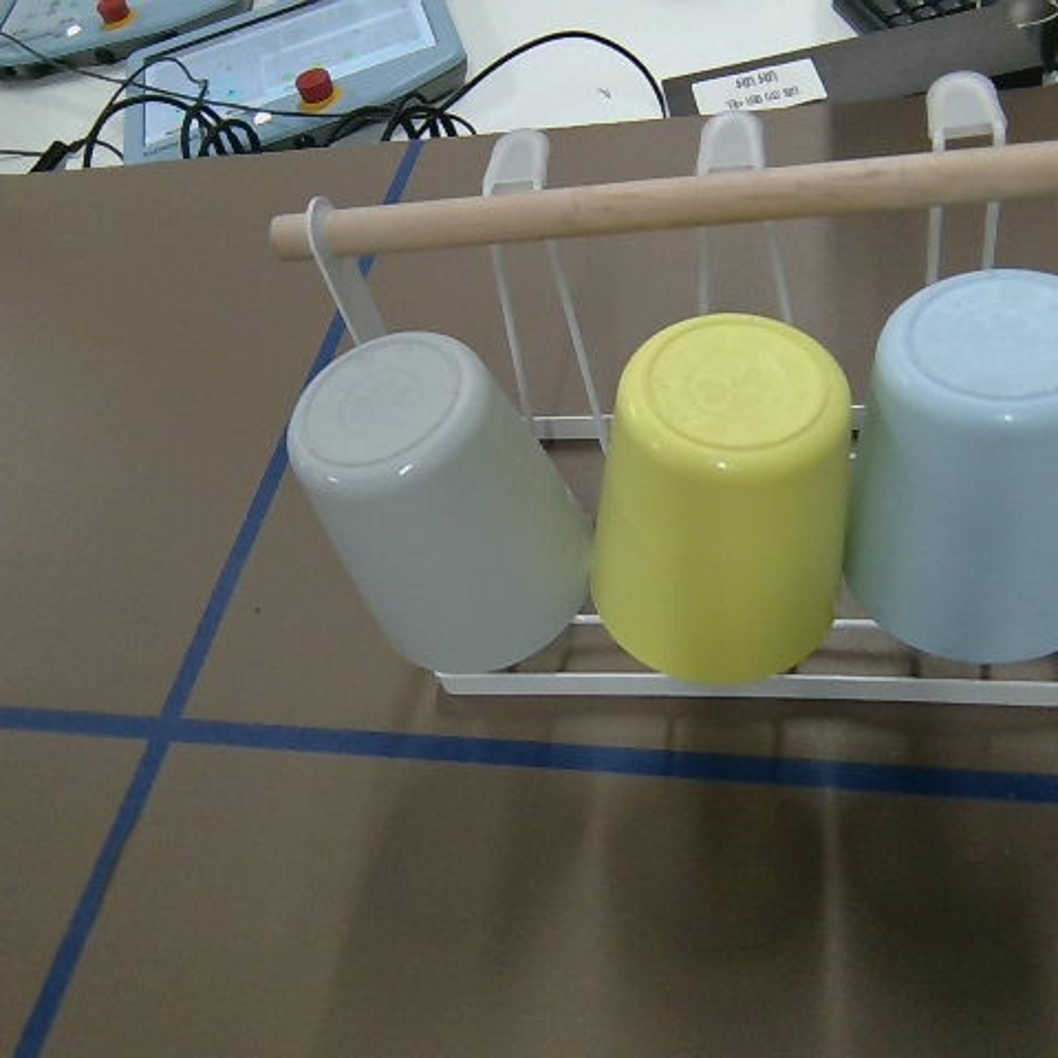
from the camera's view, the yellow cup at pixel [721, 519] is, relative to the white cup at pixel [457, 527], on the right.
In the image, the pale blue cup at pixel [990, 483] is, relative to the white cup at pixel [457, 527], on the right.
